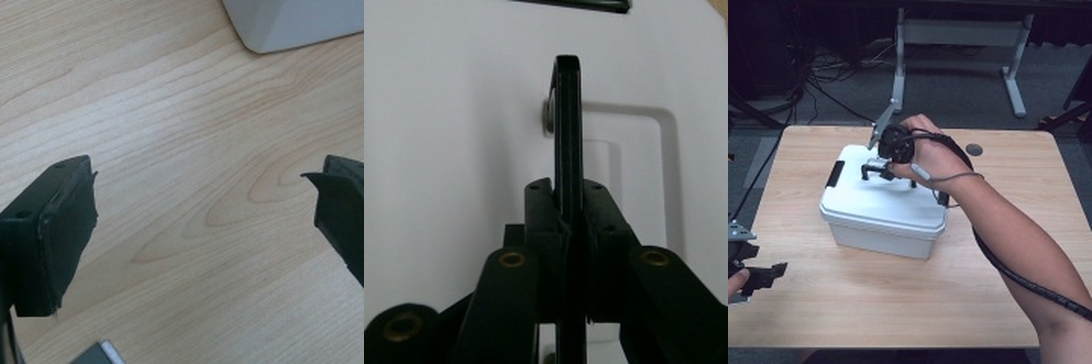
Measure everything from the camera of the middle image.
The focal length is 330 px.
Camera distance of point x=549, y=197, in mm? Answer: Its depth is about 101 millimetres.
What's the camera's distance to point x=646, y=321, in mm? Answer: That's 61 millimetres.
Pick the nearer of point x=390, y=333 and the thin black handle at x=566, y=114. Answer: It's point x=390, y=333.
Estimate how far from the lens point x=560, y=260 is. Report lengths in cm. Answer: Close to 8 centimetres.
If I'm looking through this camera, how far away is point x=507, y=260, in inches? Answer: Approximately 3 inches.
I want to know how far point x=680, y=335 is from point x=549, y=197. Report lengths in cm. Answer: Best guess: 6 centimetres.
